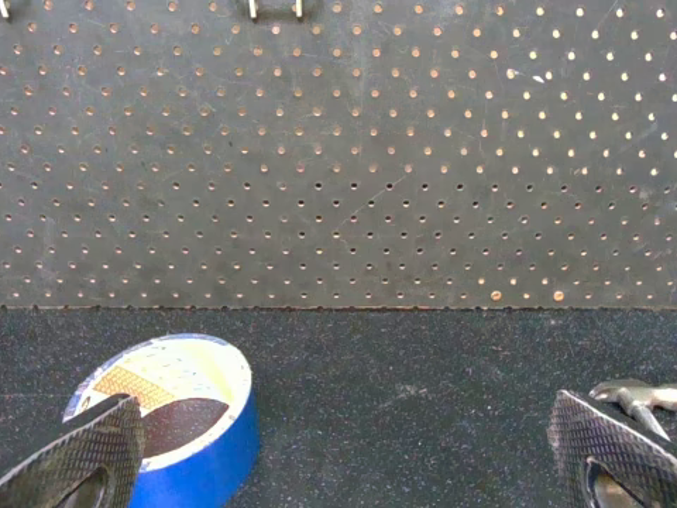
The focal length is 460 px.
<question>Can you tell how far the surface at [288, 332] is from the camera? Don't use digits.</question>
<answer>thirty-six centimetres</answer>
<question>please estimate depth for the surface at [271, 141]
Don't use digits.</question>
<answer>thirty-three centimetres</answer>
<question>What distance separates the surface at [454, 291] from the surface at [415, 27]? Don't use digits.</question>
<answer>twenty centimetres</answer>
